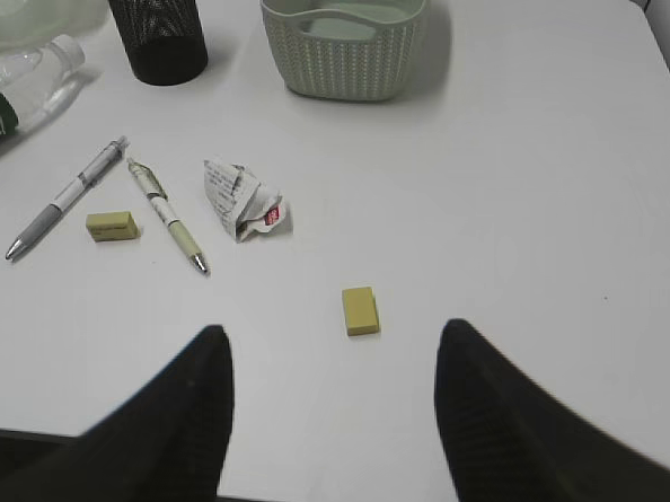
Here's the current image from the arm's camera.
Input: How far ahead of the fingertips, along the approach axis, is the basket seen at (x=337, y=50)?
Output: 408 mm
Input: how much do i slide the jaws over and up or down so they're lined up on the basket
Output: right by 9 mm, up by 31 mm
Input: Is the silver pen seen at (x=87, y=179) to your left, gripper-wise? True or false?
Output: true
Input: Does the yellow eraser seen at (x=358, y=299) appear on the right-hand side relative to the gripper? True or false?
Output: true
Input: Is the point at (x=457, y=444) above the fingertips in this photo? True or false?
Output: false
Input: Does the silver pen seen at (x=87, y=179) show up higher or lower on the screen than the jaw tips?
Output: higher
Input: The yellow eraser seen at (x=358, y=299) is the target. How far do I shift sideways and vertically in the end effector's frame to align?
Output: right by 19 mm, down by 117 mm
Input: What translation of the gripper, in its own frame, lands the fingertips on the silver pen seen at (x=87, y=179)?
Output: left by 202 mm, down by 66 mm, forward by 354 mm
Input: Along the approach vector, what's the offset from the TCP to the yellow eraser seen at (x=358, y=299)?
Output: 235 mm
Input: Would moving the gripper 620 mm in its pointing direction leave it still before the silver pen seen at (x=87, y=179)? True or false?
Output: false
